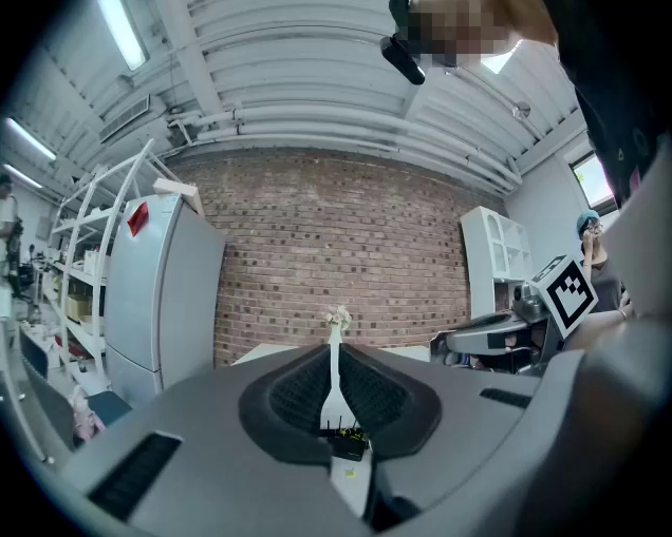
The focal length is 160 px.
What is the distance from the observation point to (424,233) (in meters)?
1.389

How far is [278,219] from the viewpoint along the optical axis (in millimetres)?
1244

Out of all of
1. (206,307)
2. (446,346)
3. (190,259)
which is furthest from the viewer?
(206,307)

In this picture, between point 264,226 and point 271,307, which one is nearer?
point 271,307

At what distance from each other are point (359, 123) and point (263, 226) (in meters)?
1.315

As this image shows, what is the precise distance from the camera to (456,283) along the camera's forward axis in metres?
1.338

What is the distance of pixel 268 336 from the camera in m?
1.070

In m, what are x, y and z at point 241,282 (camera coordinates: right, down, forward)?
(-0.725, 0.107, 1.117)

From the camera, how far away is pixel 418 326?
121.7cm

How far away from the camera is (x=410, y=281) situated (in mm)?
1282

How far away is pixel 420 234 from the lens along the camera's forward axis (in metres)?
1.380

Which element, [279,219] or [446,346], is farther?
[279,219]

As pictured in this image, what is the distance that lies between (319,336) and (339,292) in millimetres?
355

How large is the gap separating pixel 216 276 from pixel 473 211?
231.1 cm

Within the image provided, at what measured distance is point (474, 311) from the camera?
1.173m

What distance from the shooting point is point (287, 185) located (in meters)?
1.318

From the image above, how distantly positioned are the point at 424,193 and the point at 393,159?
0.523m

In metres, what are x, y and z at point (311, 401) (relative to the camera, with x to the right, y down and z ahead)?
(-0.014, 0.075, 0.074)

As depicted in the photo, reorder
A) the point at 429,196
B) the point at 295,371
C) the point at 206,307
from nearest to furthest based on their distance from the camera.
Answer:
the point at 295,371
the point at 206,307
the point at 429,196

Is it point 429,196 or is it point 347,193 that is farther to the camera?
point 429,196

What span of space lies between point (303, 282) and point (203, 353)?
0.880 m

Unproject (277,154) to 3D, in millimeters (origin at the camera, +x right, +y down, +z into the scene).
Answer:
(-604, -1181, 1381)

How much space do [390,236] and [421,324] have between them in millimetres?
799
